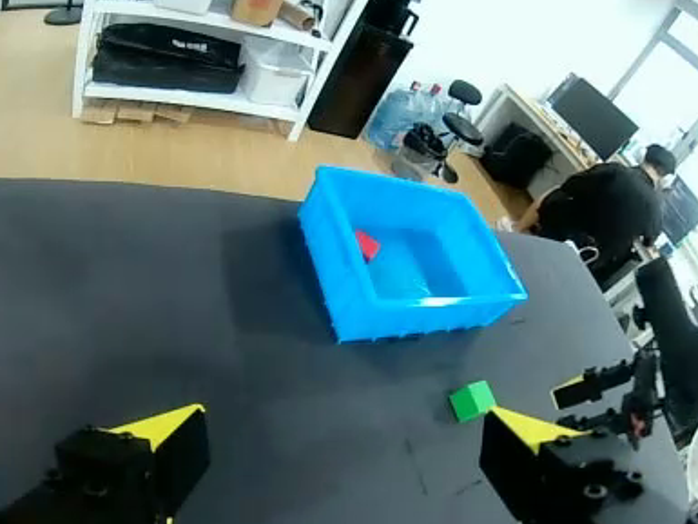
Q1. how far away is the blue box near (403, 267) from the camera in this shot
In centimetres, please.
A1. 44.4 cm.

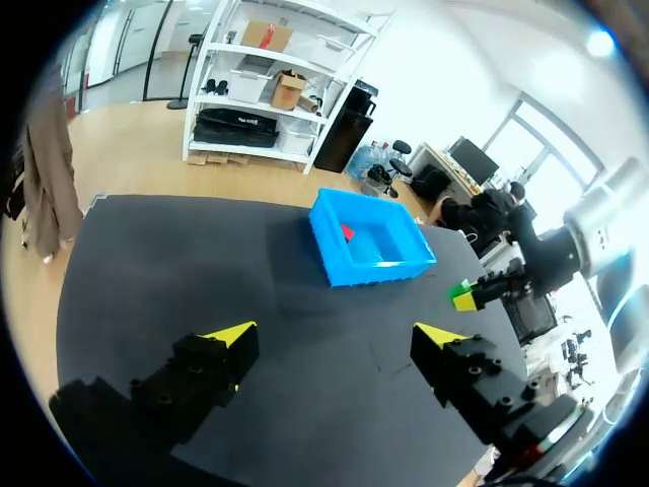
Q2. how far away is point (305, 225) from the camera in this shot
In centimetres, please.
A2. 40.0 cm.

